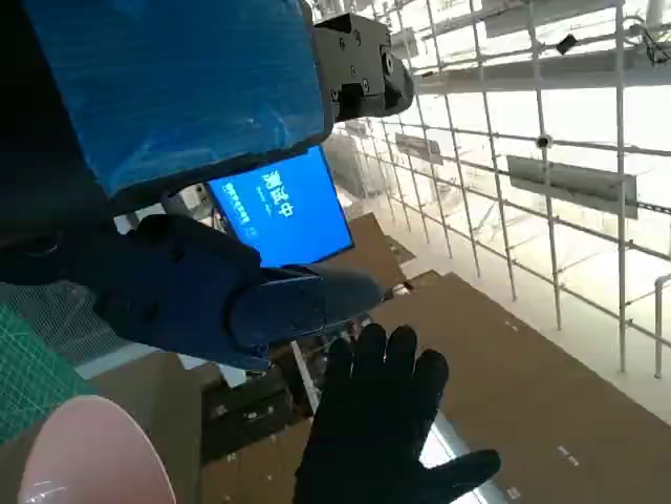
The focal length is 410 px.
Need the closer of the point at (x=668, y=252) and the point at (x=267, y=257) to the camera.
the point at (x=267, y=257)
Say whether the point at (x=85, y=442) sits closer to the lens than the point at (x=665, y=148) does.
yes
Can you tell how far the point at (x=42, y=390) is from the camera? Give it in m.
about 0.40 m
How far does the camera sit from the point at (x=647, y=168)? Give it in m.
about 2.27 m
distance camera the point at (x=624, y=131)
Give it in m.
about 2.29 m
How far does the point at (x=267, y=257) sit from the point at (x=85, y=442)? Give it in m.
about 0.90 m
